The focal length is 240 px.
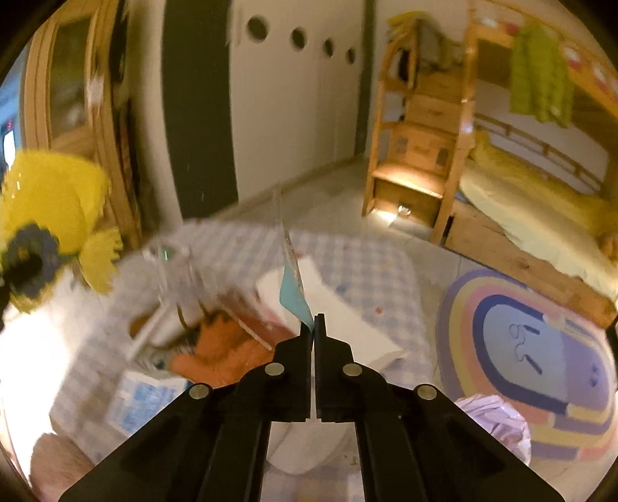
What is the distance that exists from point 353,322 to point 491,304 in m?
0.95

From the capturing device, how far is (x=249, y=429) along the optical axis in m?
0.05

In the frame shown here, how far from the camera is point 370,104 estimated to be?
7.370ft

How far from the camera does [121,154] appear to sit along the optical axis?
0.95 metres

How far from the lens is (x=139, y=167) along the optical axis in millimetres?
1095

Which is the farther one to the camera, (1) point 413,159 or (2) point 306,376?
(1) point 413,159

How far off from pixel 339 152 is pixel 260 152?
103.3 cm

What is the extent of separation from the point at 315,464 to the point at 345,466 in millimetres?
27

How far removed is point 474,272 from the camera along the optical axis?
1011mm

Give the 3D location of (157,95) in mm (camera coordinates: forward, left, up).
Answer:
(733, 664, 692)

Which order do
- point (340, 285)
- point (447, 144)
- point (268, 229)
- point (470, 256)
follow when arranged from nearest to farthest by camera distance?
point (340, 285) < point (268, 229) < point (470, 256) < point (447, 144)

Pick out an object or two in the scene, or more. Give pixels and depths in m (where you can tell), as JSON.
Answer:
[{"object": "clear wrapper", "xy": [292, 266]}, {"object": "pink bag", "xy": [500, 426]}, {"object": "checked mat", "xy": [356, 263], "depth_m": 0.376}]

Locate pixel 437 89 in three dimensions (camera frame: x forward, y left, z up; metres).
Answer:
(1.498, -1.082, 1.399)

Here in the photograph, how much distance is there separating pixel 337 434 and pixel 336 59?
2183mm

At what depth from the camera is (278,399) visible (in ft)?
0.22

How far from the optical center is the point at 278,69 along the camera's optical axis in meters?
1.14

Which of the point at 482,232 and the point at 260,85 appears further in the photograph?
the point at 260,85

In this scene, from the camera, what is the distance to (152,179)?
1091 millimetres
